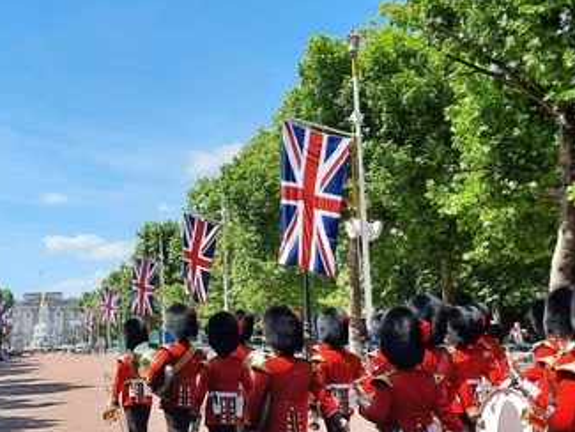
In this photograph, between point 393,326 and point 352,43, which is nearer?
point 393,326

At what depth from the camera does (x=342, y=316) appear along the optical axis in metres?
10.8

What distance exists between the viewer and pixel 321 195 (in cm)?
1989

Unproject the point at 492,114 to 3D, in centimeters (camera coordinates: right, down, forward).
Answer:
(500, -248, 2139)

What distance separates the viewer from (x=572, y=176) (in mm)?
20003

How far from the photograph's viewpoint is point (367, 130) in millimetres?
33763

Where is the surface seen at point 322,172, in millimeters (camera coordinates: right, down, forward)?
(799, -1015, 19904)

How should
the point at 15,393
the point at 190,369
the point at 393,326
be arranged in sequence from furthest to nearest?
the point at 15,393 > the point at 190,369 > the point at 393,326

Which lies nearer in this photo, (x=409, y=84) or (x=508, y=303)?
(x=409, y=84)

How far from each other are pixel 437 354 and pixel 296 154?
35.5 ft

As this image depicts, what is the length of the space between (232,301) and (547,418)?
151ft

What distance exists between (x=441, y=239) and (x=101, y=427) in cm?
1933

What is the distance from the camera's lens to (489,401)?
21.4 ft

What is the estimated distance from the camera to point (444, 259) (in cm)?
3392

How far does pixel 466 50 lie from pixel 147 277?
29900mm

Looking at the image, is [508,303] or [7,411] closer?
[7,411]

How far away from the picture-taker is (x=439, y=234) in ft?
106

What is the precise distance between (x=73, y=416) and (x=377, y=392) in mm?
14390

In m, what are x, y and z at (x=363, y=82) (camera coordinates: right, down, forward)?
(3.02, -5.45, 34.79)

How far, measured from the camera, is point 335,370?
33.1ft

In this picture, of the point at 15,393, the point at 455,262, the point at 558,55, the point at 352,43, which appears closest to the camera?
the point at 558,55

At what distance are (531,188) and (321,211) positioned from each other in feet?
17.5

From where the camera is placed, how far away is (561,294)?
337 inches
